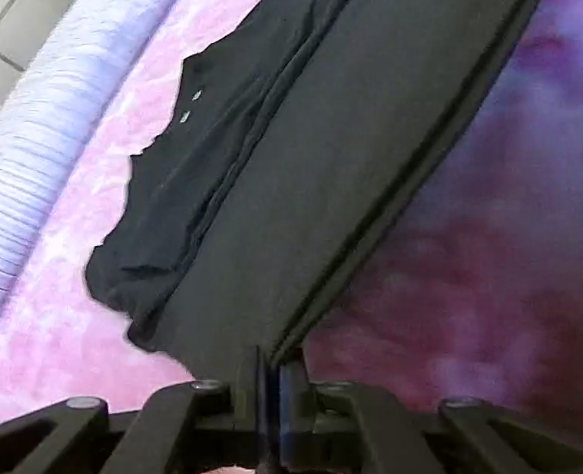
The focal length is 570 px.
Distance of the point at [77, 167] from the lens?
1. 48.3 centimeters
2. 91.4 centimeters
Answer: 2.
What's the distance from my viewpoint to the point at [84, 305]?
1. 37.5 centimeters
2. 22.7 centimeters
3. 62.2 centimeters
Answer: 3.
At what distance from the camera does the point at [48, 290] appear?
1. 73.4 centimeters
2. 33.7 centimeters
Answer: 1.
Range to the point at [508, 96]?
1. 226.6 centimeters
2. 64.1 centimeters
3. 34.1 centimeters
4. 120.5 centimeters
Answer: 3.
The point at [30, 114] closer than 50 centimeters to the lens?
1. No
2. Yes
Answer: 1.
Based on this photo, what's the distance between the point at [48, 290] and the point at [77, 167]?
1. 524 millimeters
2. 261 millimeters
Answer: 2.
